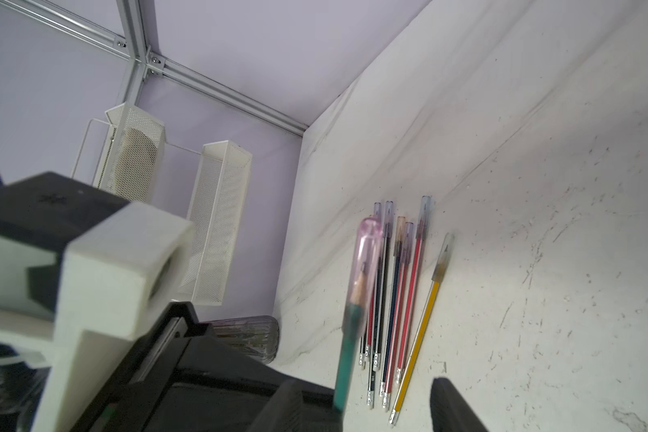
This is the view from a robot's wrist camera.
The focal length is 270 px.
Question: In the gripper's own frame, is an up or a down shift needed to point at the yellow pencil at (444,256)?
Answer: down

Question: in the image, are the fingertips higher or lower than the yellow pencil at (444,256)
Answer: lower

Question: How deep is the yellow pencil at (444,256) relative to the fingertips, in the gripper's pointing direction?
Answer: 0.175 m

